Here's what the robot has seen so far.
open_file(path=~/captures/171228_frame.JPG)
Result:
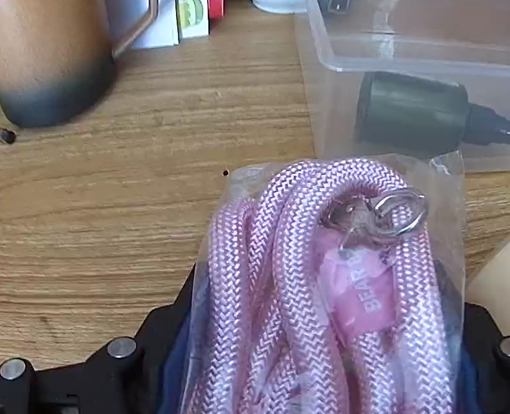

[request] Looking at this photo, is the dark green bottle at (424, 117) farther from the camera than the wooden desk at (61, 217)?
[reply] no
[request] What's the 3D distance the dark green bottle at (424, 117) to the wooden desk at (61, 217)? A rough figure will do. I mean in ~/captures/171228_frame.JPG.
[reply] 179 millimetres
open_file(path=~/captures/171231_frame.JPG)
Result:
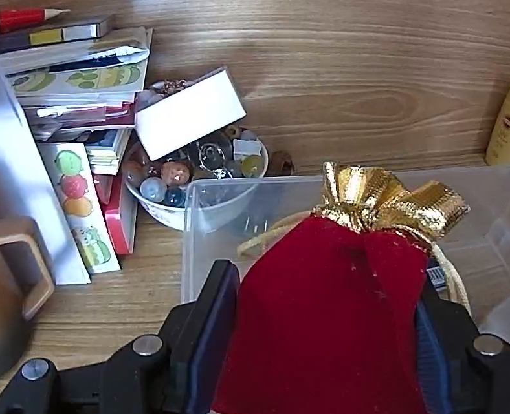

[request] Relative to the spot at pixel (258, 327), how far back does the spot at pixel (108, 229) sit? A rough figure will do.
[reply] 141 millimetres
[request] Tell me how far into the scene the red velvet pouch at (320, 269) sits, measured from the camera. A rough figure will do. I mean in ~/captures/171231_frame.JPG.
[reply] 110 millimetres
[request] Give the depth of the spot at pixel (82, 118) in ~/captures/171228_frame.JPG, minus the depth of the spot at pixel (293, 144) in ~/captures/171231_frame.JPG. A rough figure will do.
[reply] -133 millimetres
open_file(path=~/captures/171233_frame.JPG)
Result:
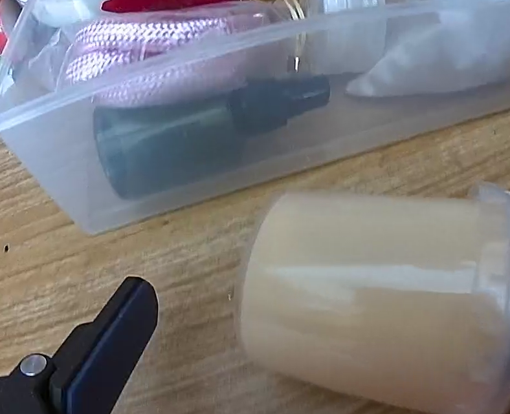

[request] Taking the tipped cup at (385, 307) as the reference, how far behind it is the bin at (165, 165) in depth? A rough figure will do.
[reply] 56 millimetres
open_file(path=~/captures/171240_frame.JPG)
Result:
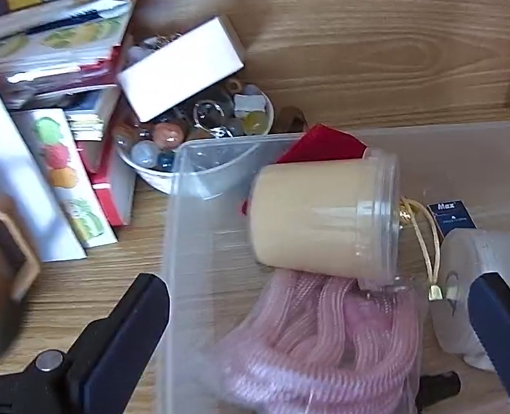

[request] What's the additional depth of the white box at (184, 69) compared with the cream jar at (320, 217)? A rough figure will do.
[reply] 47 millimetres
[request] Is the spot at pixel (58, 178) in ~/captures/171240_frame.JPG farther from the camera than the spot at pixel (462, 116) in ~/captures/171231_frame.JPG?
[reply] no
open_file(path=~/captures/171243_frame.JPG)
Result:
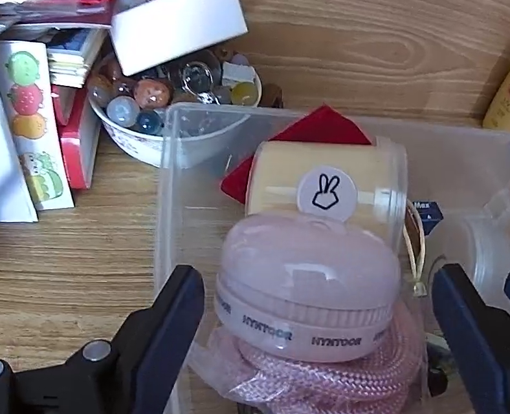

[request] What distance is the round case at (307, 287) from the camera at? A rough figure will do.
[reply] 107 millimetres
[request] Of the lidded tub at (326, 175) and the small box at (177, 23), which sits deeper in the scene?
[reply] the small box
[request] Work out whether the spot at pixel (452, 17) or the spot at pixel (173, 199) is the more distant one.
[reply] the spot at pixel (452, 17)
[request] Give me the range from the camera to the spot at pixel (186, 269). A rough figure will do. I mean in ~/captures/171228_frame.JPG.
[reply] 168 millimetres
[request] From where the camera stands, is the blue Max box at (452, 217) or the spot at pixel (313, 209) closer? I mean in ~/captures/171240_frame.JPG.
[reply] the spot at pixel (313, 209)
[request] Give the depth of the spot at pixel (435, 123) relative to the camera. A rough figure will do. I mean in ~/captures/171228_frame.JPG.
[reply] 163 millimetres
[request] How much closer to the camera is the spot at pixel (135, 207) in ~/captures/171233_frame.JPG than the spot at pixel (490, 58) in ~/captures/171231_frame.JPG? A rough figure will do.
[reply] 171 millimetres
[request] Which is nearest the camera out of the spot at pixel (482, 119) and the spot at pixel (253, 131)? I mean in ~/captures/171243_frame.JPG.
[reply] the spot at pixel (253, 131)
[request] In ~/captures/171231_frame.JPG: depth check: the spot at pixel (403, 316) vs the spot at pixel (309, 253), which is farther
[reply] the spot at pixel (309, 253)
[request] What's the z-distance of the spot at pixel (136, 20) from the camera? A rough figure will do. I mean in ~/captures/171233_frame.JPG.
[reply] 115 millimetres
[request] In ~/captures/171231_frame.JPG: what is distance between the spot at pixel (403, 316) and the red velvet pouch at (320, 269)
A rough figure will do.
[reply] 27 millimetres
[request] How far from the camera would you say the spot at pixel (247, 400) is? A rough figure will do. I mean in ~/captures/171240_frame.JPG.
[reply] 133 millimetres
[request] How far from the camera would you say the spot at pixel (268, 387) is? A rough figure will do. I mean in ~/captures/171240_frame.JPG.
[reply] 127 millimetres
